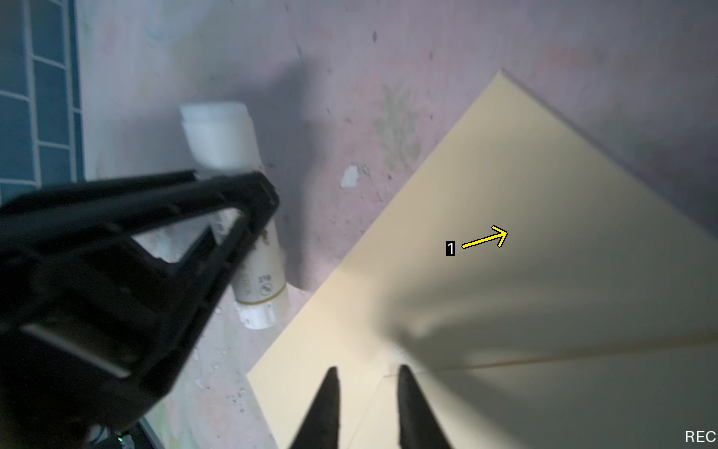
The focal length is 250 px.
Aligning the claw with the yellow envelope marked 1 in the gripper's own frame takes 50 millimetres right and 48 millimetres up.
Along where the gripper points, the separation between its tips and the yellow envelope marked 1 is 17 millimetres.
